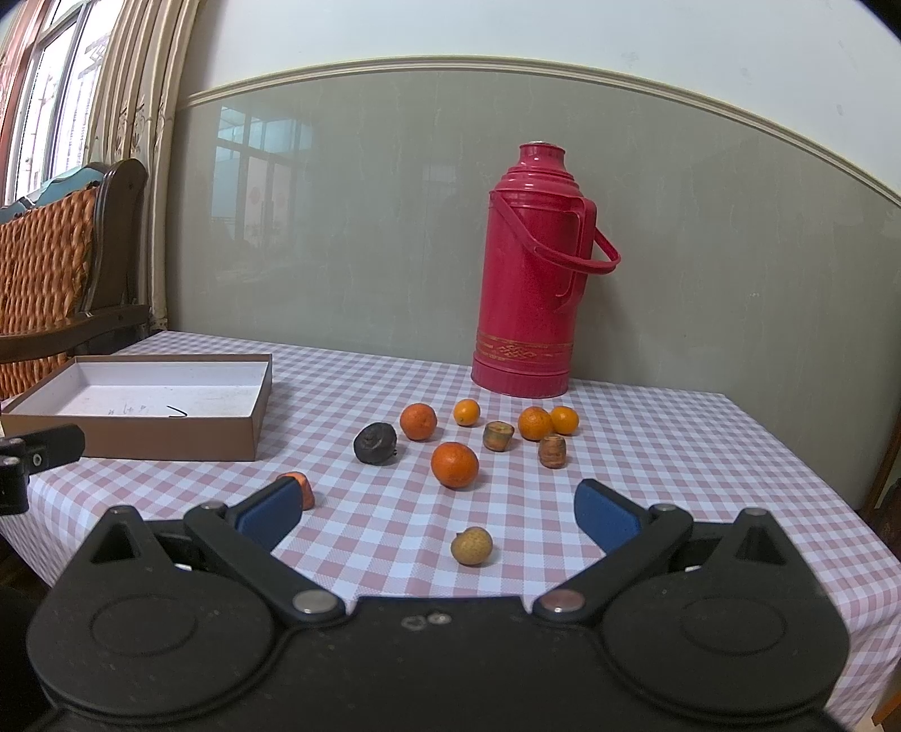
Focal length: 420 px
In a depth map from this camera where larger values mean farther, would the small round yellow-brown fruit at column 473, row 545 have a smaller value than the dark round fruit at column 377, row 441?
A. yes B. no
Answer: A
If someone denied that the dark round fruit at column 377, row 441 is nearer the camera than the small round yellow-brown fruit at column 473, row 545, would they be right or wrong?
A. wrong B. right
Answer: B
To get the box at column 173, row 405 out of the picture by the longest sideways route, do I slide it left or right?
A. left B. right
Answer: B
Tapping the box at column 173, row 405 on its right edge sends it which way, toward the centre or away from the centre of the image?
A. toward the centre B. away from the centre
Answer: B
